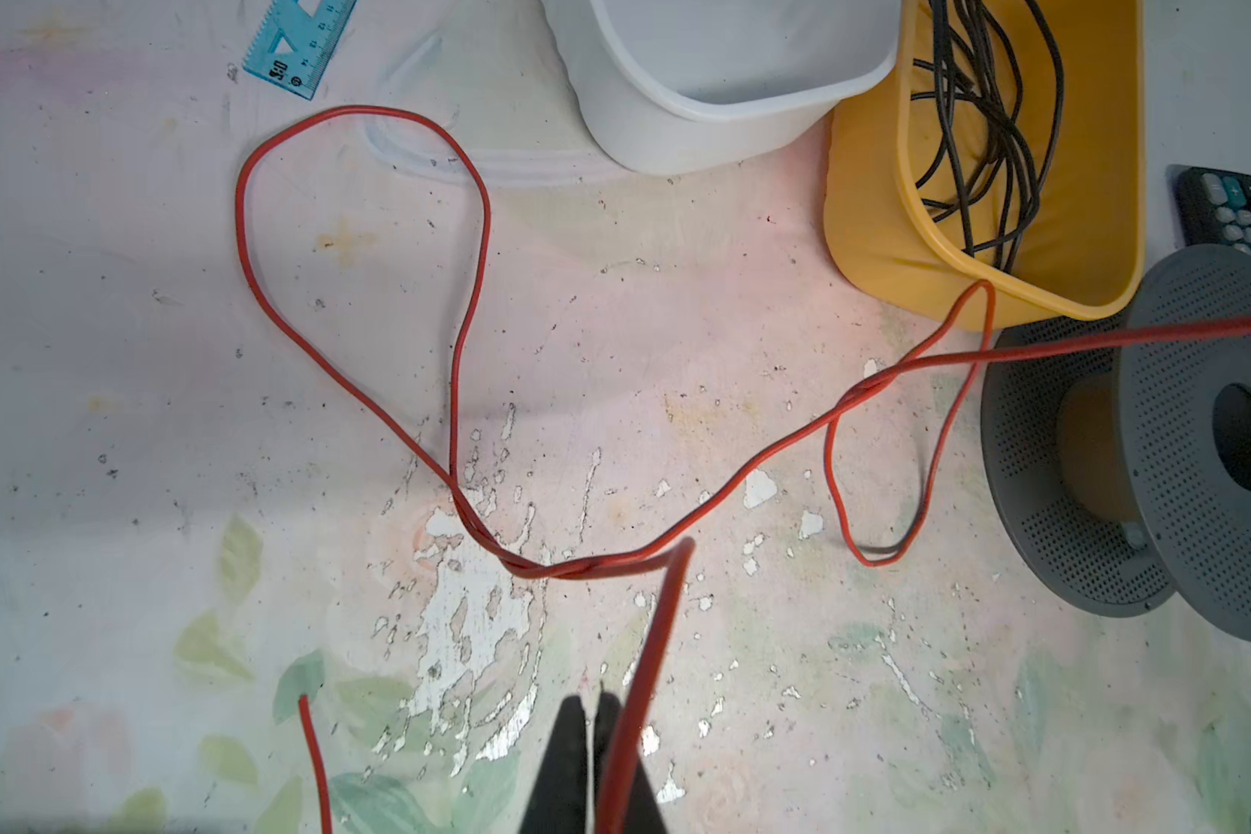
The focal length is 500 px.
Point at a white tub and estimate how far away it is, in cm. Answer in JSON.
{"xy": [702, 112], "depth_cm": 20.7}
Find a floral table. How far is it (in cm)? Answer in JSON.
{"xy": [118, 400], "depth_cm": 20.2}
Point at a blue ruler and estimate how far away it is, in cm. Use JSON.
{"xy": [313, 18], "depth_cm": 23.9}
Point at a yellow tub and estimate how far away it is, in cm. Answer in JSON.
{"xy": [1101, 88], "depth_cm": 29.2}
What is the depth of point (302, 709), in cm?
20.5
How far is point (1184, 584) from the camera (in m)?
0.243
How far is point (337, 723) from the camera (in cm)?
20.7
